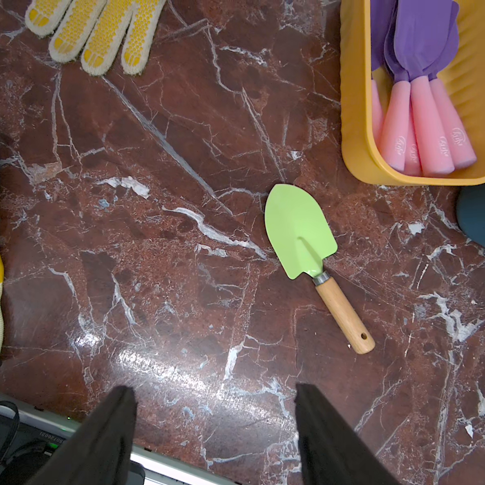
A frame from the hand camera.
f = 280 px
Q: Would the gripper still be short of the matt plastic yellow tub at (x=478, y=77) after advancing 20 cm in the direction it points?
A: Yep
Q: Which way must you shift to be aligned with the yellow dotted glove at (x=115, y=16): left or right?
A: Left
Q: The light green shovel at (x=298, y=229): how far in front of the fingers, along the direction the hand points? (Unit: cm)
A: ~22.5 cm
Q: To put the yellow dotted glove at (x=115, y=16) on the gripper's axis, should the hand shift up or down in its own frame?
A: Up
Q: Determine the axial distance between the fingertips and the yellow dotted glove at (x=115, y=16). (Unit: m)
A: ~0.295 m
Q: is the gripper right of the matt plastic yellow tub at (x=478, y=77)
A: Nope
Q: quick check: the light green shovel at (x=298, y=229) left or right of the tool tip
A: Right
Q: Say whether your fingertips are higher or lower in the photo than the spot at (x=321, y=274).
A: Lower
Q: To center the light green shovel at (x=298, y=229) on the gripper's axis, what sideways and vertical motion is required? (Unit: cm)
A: Right 9.7 cm, then down 3.9 cm
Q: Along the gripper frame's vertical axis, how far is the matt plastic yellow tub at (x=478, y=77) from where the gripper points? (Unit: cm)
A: Up 10.5 cm
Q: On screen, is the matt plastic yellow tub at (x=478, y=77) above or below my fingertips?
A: Above
